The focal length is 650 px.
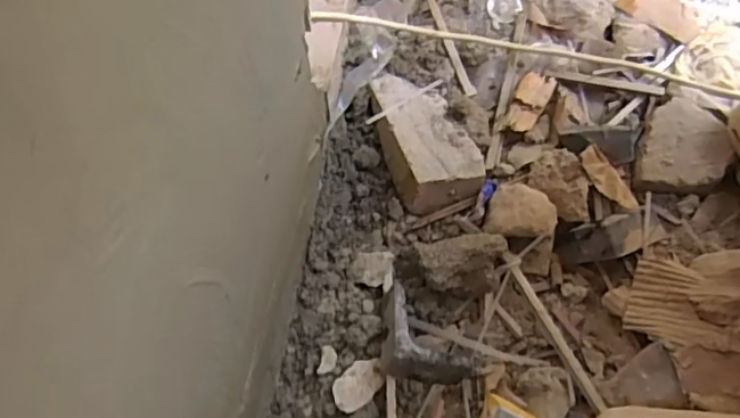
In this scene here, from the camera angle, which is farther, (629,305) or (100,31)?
(629,305)

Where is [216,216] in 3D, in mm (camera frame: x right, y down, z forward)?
(-84, 4, 367)

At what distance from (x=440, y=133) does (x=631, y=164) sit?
0.625 ft

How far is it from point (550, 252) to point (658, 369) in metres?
0.144

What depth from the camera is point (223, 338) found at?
41.2 centimetres

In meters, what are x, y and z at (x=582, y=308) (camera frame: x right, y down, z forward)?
(0.197, 0.092, 0.595)

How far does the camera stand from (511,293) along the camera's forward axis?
0.611 metres

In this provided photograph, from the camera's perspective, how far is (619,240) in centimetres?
58.2

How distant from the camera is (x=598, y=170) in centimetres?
61.7

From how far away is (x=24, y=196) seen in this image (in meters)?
0.188

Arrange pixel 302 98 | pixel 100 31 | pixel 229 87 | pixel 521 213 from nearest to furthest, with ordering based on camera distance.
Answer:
pixel 100 31, pixel 229 87, pixel 302 98, pixel 521 213

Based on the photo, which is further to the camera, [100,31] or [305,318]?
[305,318]

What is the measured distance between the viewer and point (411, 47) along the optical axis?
2.281 ft

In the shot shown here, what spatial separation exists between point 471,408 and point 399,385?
6.6 cm

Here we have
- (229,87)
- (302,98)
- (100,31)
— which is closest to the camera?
(100,31)

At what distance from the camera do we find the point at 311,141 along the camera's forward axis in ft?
1.920

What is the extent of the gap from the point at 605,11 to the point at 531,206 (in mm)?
261

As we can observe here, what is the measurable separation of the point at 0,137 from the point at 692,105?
0.621m

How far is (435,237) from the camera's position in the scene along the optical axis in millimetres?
619

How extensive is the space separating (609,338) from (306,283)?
28.1 cm

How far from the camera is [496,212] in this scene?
60.2cm

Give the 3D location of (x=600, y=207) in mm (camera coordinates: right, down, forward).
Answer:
(224, -1, 621)
